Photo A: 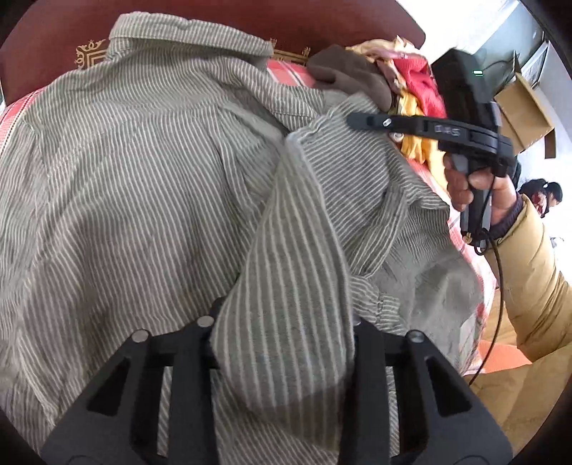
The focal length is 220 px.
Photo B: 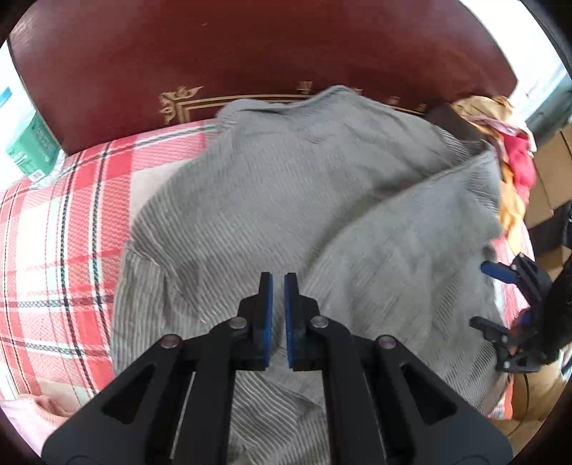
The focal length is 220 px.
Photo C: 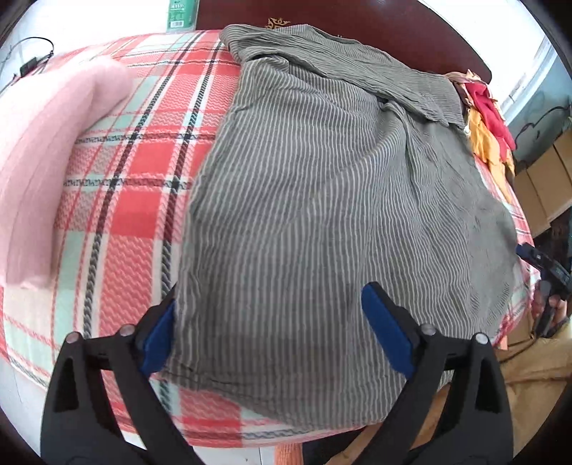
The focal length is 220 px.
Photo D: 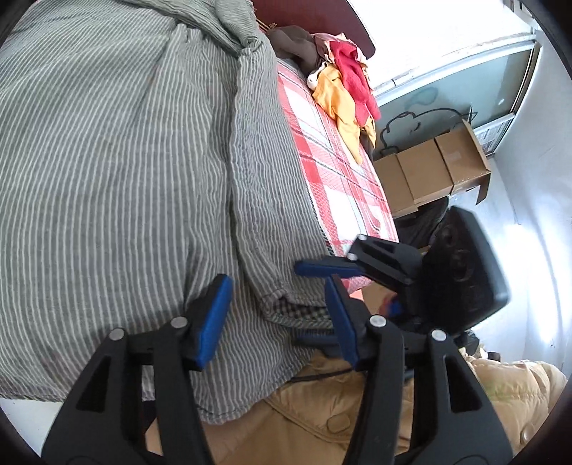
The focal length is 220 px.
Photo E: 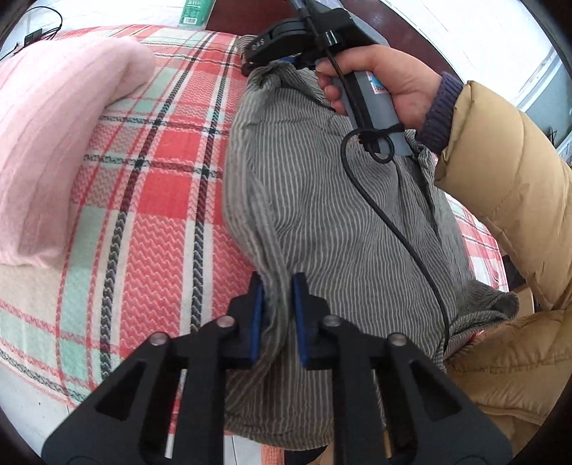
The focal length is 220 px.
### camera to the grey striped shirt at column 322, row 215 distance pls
17.2 cm

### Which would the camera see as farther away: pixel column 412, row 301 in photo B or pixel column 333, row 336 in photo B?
Pixel column 412, row 301 in photo B

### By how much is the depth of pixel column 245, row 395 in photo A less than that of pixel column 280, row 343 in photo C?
4.0 cm

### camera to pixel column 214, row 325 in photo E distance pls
8.0 cm

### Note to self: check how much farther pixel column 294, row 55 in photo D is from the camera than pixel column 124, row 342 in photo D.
31.8 cm

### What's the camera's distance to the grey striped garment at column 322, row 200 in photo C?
13.2 cm

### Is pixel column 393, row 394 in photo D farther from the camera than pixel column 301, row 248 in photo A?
No

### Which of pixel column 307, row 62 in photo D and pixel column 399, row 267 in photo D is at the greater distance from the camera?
Pixel column 307, row 62 in photo D

